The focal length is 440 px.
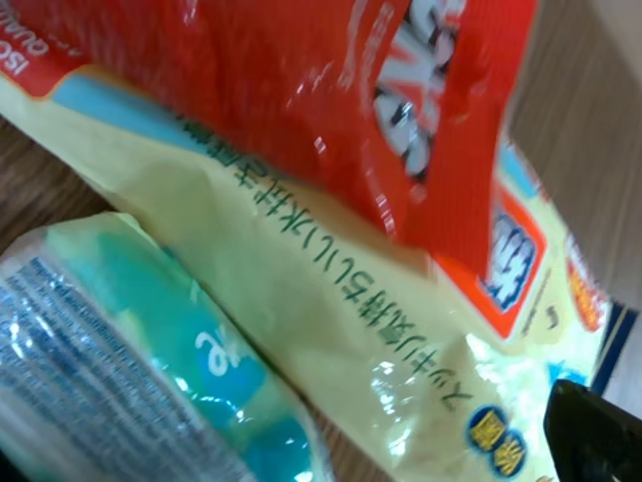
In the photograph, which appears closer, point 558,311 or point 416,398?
point 416,398

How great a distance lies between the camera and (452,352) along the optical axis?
0.10 metres

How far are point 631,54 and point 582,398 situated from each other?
28.1cm

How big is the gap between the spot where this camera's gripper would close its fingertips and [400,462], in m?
0.03

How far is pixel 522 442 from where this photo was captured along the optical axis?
109mm

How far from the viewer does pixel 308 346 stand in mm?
103

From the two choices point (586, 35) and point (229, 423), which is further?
point (586, 35)

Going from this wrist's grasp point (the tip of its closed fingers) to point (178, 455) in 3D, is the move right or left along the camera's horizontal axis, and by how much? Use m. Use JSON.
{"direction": "left", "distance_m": 0.031}

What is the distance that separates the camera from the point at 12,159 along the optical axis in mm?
99

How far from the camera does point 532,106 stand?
212 millimetres

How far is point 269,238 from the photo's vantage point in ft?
0.32

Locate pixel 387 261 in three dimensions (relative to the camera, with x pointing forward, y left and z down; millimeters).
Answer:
(101, -16, 5)

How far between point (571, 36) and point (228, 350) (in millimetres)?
258

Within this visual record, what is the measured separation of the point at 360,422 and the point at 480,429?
0.099 ft

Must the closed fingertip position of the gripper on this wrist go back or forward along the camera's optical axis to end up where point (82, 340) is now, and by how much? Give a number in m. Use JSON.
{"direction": "back", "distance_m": 0.019}

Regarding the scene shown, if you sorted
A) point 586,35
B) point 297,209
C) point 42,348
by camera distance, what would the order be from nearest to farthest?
point 42,348, point 297,209, point 586,35

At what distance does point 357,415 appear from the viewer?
10.5 cm

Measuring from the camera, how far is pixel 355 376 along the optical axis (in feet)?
0.34

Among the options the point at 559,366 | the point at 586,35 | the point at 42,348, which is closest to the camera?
the point at 42,348

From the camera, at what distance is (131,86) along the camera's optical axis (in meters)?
0.09

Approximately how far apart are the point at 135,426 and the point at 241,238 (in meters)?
0.04

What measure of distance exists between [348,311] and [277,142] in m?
0.04

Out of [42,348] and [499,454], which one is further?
[499,454]

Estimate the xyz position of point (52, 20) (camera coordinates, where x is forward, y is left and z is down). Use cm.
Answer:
(8.8, 5.3, -4.4)

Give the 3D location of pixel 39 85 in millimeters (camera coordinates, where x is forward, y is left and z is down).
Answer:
(87, 56, -31)

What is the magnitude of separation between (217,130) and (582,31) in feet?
0.82

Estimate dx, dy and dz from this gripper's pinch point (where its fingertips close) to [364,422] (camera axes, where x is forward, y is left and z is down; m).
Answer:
(0.010, -0.007, 0.009)
